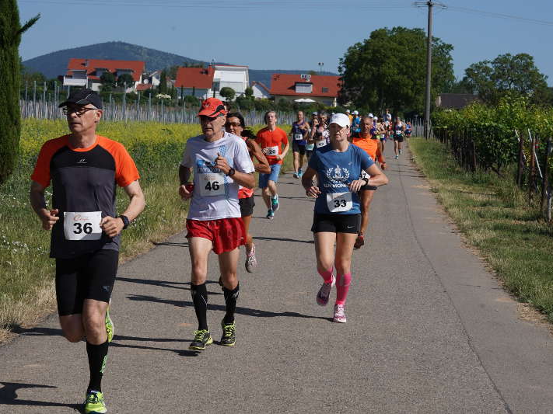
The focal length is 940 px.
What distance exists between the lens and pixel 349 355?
6.87 metres

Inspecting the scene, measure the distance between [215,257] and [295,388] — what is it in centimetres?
601

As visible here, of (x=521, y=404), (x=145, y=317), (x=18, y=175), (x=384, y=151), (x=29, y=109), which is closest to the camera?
(x=521, y=404)

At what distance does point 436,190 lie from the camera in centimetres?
2396

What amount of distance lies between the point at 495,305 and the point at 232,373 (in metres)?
3.74

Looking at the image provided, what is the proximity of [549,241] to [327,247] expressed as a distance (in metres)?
6.74

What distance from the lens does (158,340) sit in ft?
23.6

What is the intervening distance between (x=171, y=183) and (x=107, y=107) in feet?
87.5

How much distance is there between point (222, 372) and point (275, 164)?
9.40 m

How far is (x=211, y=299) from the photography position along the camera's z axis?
9124mm

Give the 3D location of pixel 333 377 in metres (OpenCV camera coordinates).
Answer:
(0.37, 1.12, 6.21)

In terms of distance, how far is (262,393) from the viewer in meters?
5.77

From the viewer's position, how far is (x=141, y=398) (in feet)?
18.3

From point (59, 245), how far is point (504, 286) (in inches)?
240

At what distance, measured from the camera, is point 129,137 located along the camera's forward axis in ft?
81.4

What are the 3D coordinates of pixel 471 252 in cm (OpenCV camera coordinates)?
(271, 63, 1307)

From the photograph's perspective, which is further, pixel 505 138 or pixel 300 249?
pixel 505 138

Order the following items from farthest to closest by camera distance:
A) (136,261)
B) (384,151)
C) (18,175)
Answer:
(384,151)
(18,175)
(136,261)

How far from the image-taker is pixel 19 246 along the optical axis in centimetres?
1068

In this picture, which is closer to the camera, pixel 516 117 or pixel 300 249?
pixel 300 249

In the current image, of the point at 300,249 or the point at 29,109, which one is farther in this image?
the point at 29,109

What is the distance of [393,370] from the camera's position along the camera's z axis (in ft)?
21.2

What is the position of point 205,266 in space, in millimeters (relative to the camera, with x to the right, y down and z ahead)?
(-532, 450, 7104)
